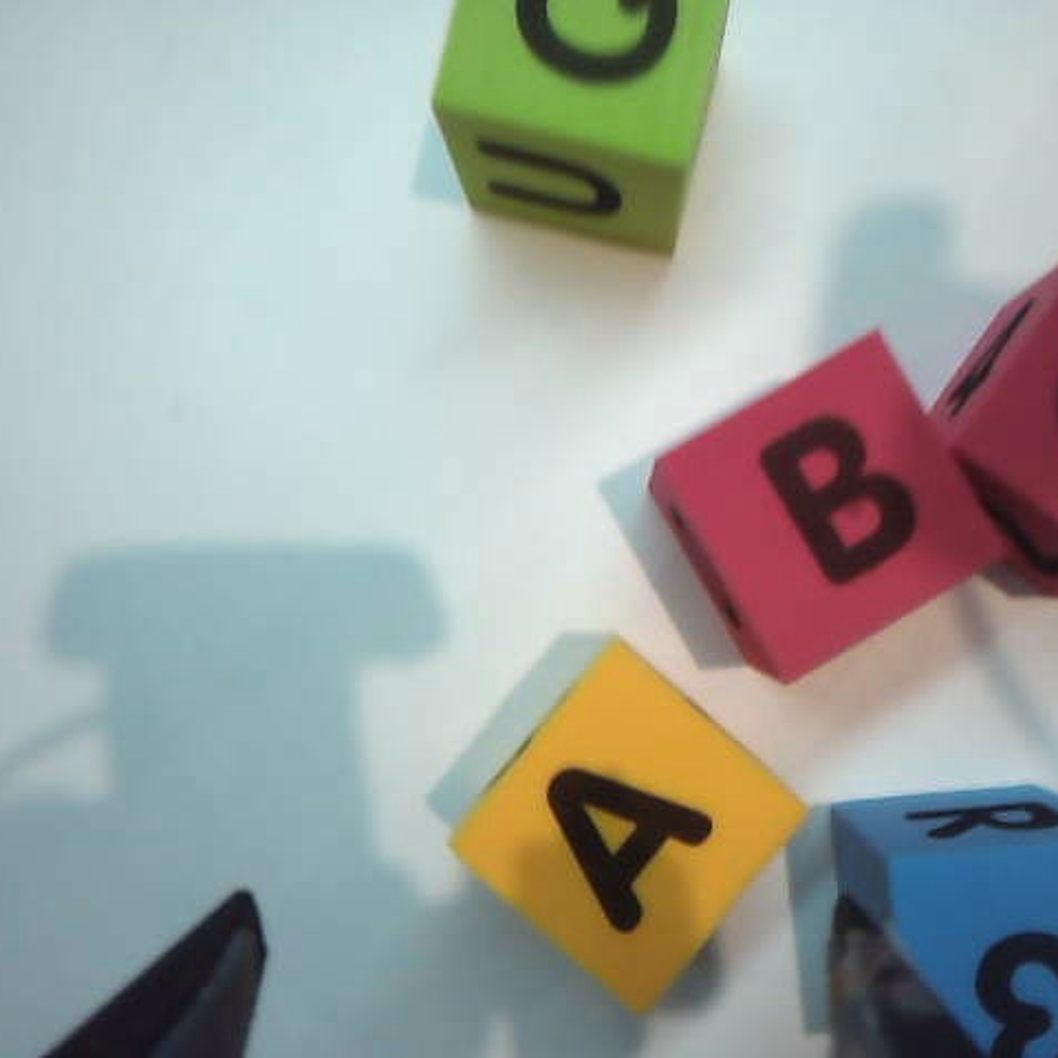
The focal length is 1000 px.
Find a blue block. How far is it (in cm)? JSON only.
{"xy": [1008, 891], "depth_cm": 18.9}
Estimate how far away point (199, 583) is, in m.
0.24
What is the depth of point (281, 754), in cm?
23.6
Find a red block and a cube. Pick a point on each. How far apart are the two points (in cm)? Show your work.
Red block: pixel (823, 512), depth ≈ 19.3 cm
Cube: pixel (567, 100), depth ≈ 19.5 cm
Difference across the image ≈ 9.4 cm
Depth difference = 19.5 − 19.3 = 0.2 cm
Total distance = √(difference across the image² + depth difference²) = √(9.4² + 0.2²) = 9.4 cm
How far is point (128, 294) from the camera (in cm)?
24.1
